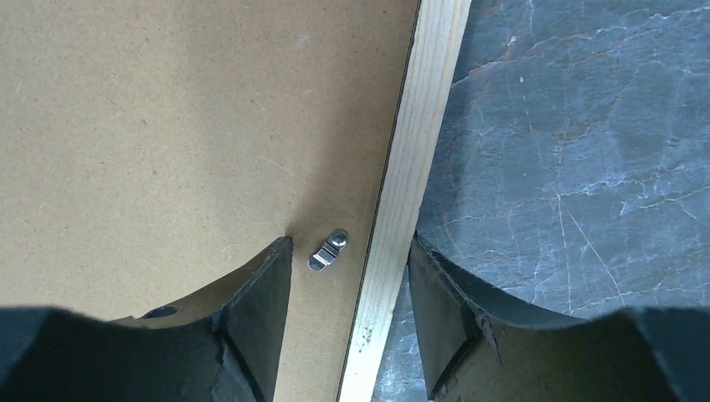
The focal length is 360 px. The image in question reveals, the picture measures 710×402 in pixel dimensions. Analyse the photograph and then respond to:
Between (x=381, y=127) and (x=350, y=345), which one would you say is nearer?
(x=381, y=127)

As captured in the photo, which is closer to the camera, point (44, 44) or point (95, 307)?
point (44, 44)

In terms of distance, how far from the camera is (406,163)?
0.128m

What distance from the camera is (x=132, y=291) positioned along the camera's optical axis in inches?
6.55

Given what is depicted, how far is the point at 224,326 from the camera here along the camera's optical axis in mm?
67

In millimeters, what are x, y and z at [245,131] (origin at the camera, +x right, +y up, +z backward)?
(-40, 27, -136)

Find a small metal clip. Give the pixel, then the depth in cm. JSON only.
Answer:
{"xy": [328, 249], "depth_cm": 15.3}

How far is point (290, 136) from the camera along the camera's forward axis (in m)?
0.136

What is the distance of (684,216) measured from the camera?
0.150 meters

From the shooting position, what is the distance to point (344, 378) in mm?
165

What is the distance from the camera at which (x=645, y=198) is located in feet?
0.486

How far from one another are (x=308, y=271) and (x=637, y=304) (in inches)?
6.01

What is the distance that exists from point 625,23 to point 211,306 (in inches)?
6.27

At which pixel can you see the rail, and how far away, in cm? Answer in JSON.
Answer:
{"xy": [414, 142], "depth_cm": 12.5}

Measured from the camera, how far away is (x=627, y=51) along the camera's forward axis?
12.9 centimetres

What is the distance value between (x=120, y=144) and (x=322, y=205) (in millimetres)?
83

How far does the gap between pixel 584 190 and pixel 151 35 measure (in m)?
0.176

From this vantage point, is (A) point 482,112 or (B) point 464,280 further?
(A) point 482,112

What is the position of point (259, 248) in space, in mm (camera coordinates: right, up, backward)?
(-40, -20, -155)
